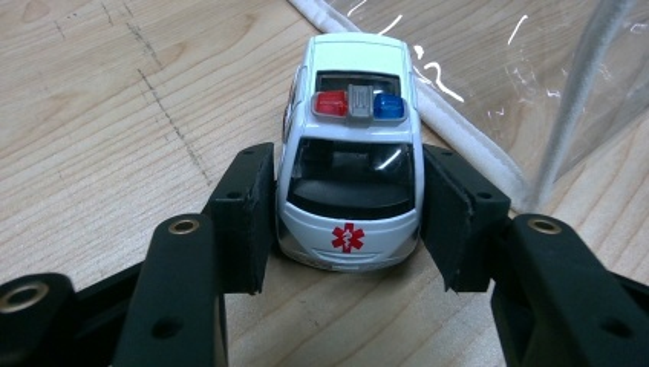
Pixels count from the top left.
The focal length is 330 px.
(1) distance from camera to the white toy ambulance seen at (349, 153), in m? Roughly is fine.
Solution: 0.09 metres.
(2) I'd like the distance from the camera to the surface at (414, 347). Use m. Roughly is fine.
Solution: 0.09 metres.
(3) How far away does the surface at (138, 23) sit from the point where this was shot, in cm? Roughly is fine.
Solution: 15 centimetres.
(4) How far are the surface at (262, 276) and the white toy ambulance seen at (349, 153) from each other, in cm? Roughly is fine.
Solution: 4 centimetres.
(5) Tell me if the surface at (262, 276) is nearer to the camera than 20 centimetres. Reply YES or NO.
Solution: YES.
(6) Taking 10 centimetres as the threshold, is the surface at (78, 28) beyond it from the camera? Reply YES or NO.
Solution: YES.
